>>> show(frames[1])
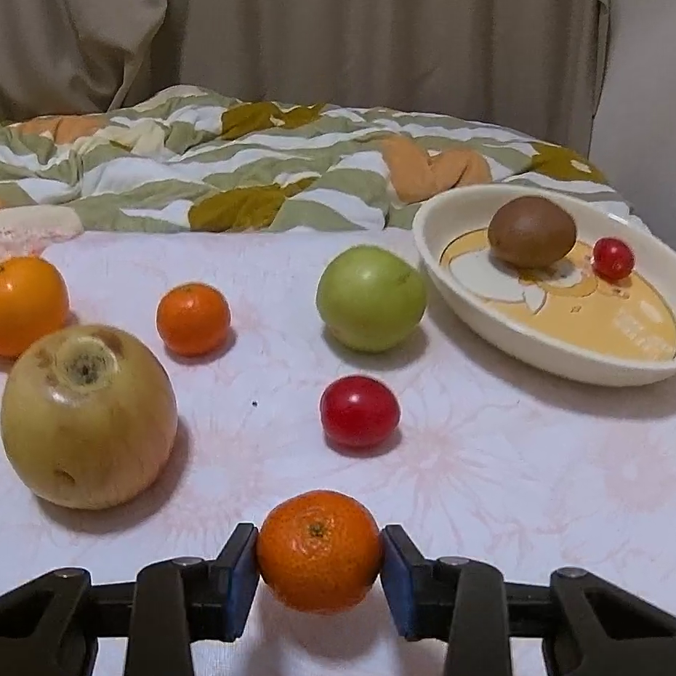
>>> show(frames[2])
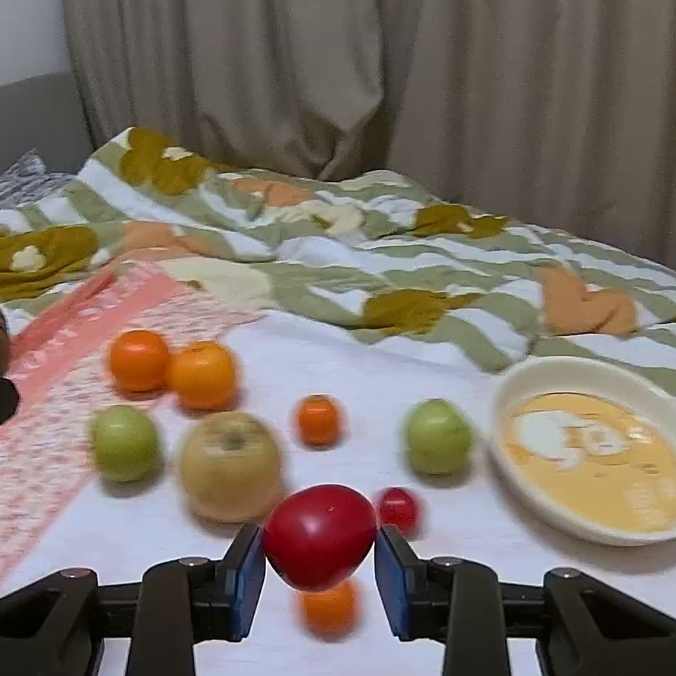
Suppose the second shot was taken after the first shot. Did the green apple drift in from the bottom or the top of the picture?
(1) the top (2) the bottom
(1) the top
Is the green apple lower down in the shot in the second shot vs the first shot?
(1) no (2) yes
(2) yes
